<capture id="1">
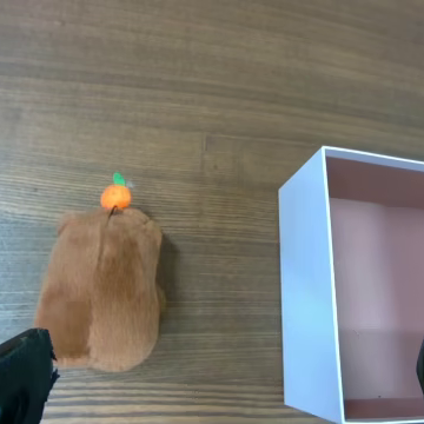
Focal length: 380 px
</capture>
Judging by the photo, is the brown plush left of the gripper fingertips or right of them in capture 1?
left

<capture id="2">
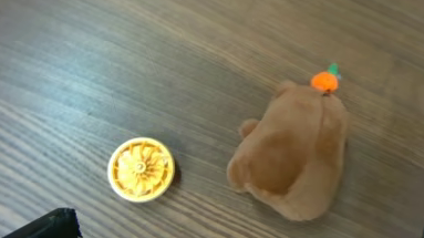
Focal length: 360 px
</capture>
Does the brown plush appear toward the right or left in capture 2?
right

